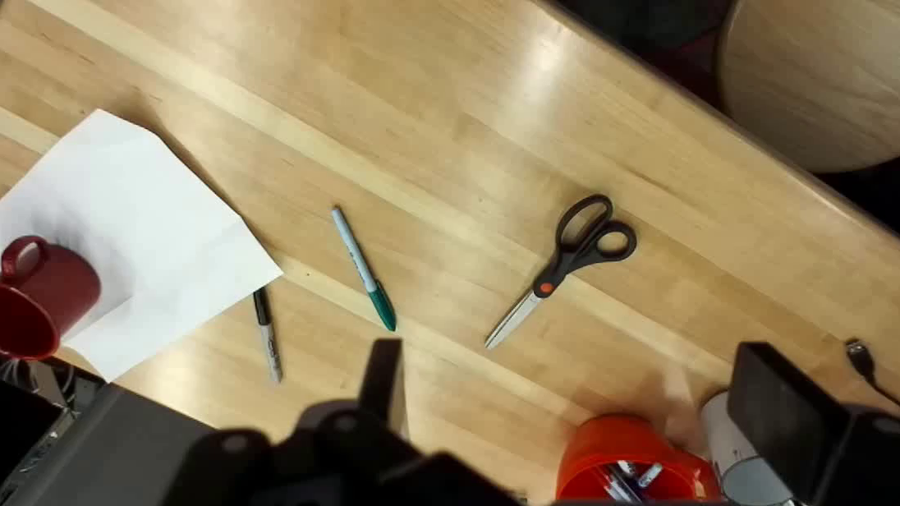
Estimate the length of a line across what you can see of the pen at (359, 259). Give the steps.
True size ≈ 13.5 cm
Opposite edges: (334, 208), (394, 329)
Size in the image = √((394 - 334)² + (329 - 208)²) = 135 px
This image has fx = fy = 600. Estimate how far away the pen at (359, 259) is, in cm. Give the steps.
Distance = focal length · true size / size in the image = 600 · 13.5 / 135 = 60.0 cm
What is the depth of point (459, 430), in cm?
69.2
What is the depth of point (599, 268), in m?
0.555
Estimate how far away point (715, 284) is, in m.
0.552
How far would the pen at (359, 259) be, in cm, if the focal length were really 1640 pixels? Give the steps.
Distance = focal length · true size / size in the image = 1640 · 13.5 / 135 = 164.0 cm
